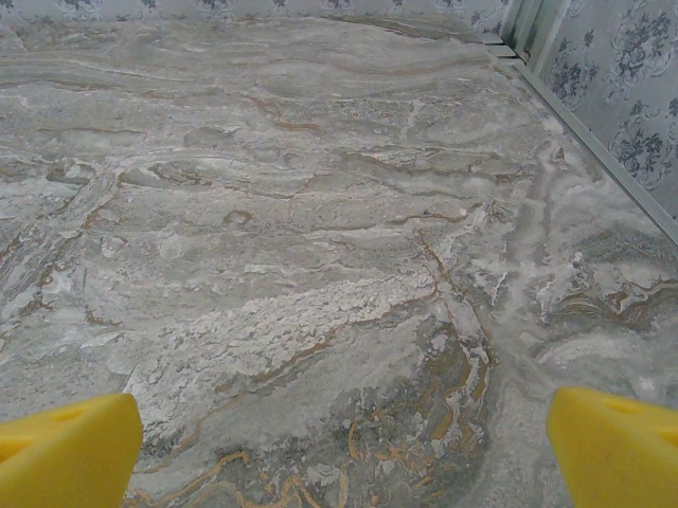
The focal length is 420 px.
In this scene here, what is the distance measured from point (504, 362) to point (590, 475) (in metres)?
0.098

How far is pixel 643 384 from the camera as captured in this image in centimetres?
17.2

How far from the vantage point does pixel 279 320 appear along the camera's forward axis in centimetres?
18.3

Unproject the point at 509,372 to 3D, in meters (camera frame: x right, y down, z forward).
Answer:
(0.071, 0.049, 0.173)

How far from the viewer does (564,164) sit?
268mm

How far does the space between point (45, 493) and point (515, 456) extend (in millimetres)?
145

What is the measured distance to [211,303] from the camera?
0.611ft

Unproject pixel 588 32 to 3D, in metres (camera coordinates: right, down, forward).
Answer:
(0.226, -0.203, 0.373)

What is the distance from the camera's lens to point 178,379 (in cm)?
16.3

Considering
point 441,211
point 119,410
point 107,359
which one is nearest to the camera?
point 119,410

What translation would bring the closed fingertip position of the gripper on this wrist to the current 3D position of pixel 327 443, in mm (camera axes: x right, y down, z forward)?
(-6, 34, 57)

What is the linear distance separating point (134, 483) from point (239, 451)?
0.036m

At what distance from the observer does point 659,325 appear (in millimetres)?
192

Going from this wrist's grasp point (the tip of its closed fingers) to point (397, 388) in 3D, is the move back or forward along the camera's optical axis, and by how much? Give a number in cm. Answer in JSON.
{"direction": "forward", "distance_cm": 7.2}

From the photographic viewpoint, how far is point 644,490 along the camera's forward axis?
6.7 cm

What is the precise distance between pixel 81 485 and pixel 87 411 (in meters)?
0.013

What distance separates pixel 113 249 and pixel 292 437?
0.421 feet

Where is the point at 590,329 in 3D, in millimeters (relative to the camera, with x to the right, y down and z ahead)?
(115, 35, 189)

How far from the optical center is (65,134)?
0.258 m

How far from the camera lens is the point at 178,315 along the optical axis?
18.1 centimetres

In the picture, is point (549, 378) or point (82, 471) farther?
point (549, 378)

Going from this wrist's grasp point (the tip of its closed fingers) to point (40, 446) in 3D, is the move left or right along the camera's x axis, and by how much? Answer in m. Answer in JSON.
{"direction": "left", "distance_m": 0.051}

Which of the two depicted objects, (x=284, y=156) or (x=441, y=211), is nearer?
(x=441, y=211)

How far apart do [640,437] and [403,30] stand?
1.320 ft

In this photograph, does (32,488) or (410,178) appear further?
(410,178)

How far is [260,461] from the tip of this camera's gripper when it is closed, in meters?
0.071

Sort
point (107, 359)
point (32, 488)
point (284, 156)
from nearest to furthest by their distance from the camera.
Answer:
point (32, 488), point (107, 359), point (284, 156)
